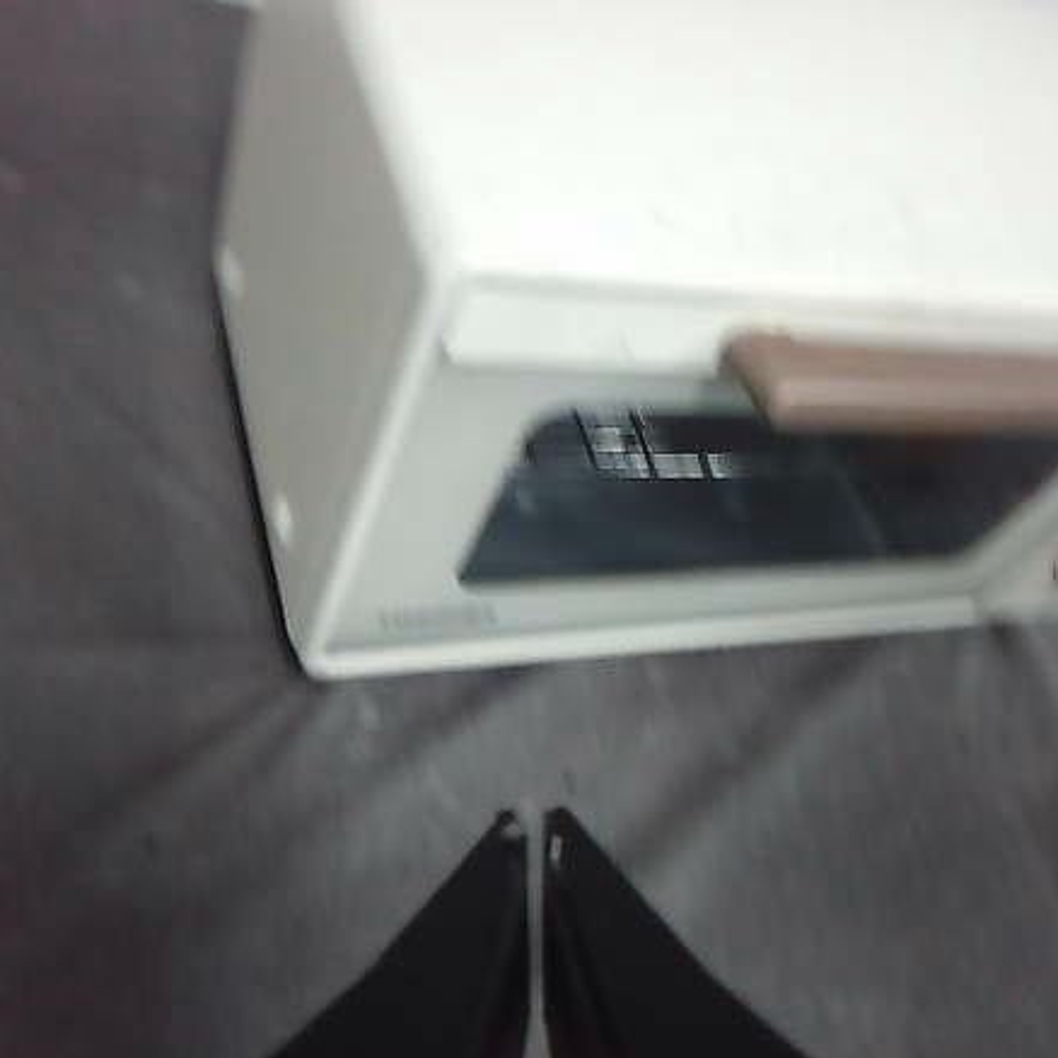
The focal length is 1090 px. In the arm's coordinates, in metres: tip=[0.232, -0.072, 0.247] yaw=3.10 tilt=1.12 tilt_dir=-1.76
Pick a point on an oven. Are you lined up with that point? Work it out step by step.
Oven: at (764, 194)
Going straight down, the gripper lands: below the image
Error right in the image ≈ 0.066 m
Error up in the image ≈ 0.199 m
Image right, in the arm's axes = (cos(yaw), sin(yaw)) = (cos(3.10), sin(3.10)) = (-0.999, 0.042)
Image up, in the arm's axes = (-sin(yaw), cos(yaw)) = (-0.042, -0.999)
Move = error right · image right + error up · image up = 0.066 · (-0.999, 0.042) + 0.199 · (-0.042, -0.999) = (-0.074, -0.196) m
New position = tip + move = (0.232, -0.072) + (-0.074, -0.196) = (0.158, -0.268) m
Length of the move = √((-0.074)² + (-0.196)²) = 0.210 m
Lined up (within 0.02 m)? 0.210 ≥ 0.02, so no
